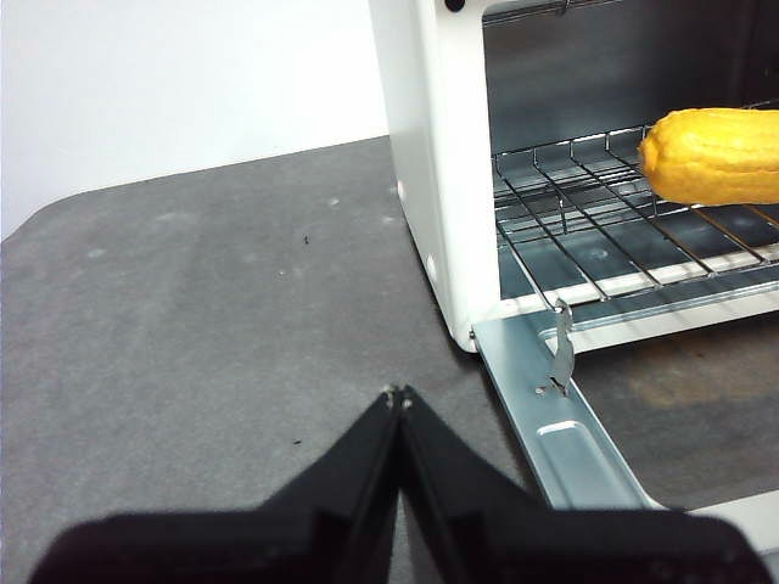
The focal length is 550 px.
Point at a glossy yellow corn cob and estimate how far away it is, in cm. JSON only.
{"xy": [715, 155], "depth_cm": 24.9}
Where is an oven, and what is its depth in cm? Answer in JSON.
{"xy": [523, 104], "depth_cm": 43.9}
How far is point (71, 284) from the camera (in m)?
0.481
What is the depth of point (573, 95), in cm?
44.3
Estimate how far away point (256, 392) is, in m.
0.324
